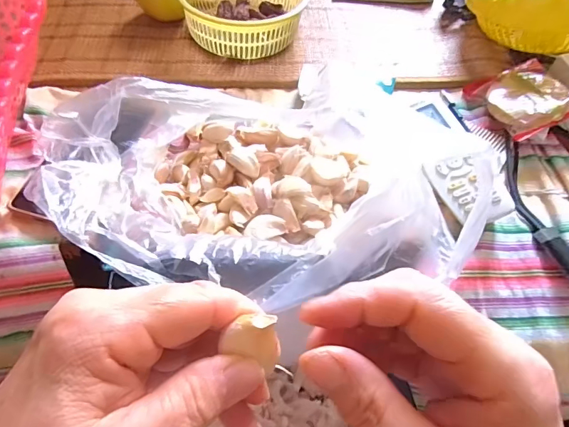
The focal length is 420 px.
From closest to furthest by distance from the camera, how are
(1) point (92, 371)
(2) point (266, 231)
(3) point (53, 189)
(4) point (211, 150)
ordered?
1. (1) point (92, 371)
2. (3) point (53, 189)
3. (2) point (266, 231)
4. (4) point (211, 150)

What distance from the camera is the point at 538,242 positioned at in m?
0.378

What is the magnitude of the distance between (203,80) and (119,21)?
0.161 metres

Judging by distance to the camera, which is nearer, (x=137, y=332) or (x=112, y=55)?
(x=137, y=332)

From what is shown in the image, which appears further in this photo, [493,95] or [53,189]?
[493,95]

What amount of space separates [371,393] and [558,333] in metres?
0.290

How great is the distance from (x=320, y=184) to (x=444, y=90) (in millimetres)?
212

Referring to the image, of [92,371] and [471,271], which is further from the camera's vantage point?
[471,271]

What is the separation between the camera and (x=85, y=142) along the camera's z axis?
330 millimetres

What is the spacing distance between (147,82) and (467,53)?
1.309ft

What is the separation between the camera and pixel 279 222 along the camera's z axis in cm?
34.8

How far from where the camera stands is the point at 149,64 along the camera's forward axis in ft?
1.598

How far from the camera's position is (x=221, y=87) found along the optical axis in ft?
1.566

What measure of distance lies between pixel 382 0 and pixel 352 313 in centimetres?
56.8

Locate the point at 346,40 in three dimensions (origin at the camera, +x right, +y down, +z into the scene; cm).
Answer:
(7.6, -21.7, 54.2)

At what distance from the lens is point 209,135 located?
401 millimetres

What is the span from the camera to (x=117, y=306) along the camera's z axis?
0.142 metres

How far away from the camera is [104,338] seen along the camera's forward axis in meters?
0.135

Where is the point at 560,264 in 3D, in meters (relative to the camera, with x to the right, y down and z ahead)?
(0.231, 0.043, 0.367)

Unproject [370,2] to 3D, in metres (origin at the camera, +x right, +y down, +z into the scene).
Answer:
(0.118, -0.293, 0.603)

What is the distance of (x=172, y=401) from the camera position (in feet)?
0.456

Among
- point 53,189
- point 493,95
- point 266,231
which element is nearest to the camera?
point 53,189

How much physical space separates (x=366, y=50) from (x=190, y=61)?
0.702 feet
